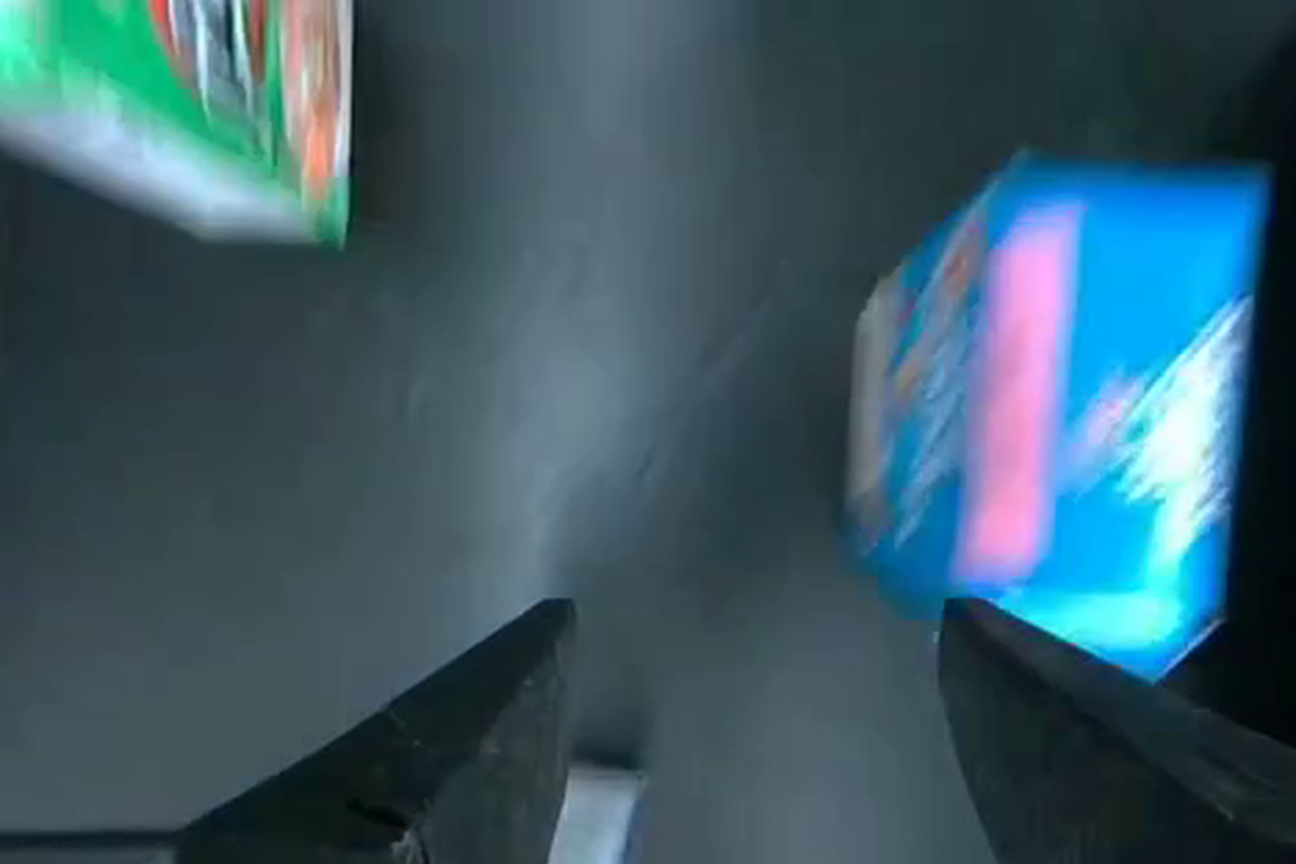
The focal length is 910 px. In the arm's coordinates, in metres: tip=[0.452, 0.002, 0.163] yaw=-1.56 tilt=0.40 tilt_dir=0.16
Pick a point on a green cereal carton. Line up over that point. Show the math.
Green cereal carton: at (175, 98)
Spot straight below the gripper: (770, 581)
Error right in the image ~ -0.117 m
Error up in the image ~ 0.099 m
Image right, in the arm's axes = (cos(yaw), sin(yaw)) = (cos(-1.56), sin(-1.56)) = (0.011, -1.000)
Image up, in the arm's axes = (-sin(yaw), cos(yaw)) = (1.000, 0.011)
Move = error right * image right + error up * image up = -0.117 * (0.011, -1.000) + 0.099 * (1.000, 0.011) = (0.098, 0.118) m
Target = tip + move = (0.452, 0.002) + (0.098, 0.118) = (0.550, 0.120) m
Length of the move = sqrt(0.098**2 + 0.118**2) = 0.153 m
Lined up before moving (within 0.02 m)? 0.153 >= 0.02, so no
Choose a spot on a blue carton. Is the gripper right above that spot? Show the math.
Blue carton: at (1053, 328)
Spot straight below the gripper: (770, 581)
Error right in the image ~ 0.043 m
Error up in the image ~ 0.047 m
Image right, in the arm's axes = (cos(yaw), sin(yaw)) = (cos(-1.56), sin(-1.56)) = (0.011, -1.000)
Image up, in the arm's axes = (-sin(yaw), cos(yaw)) = (1.000, 0.011)
Move = error right * image right + error up * image up = 0.043 * (0.011, -1.000) + 0.047 * (1.000, 0.011) = (0.047, -0.042) m
Target = tip + move = (0.452, 0.002) + (0.047, -0.042) = (0.499, -0.040) m
Length of the move = sqrt(0.047**2 + (-0.042)**2) = 0.063 m
Lined up (within 0.02 m)? 0.063 >= 0.02, so no
